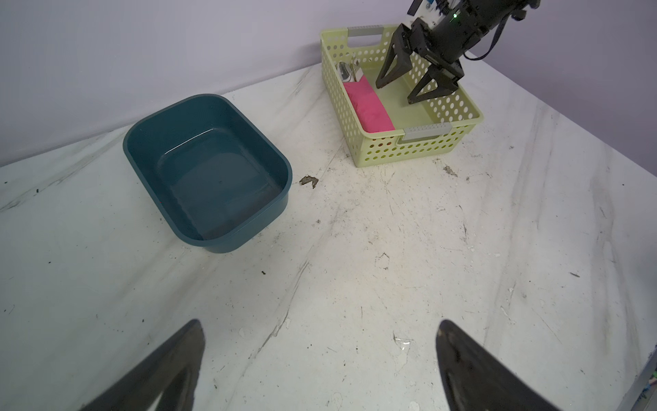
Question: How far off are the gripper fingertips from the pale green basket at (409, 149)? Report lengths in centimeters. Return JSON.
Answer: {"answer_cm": 35.5}

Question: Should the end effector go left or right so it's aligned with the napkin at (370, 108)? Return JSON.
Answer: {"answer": "right"}

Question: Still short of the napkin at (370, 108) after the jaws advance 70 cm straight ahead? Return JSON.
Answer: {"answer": false}

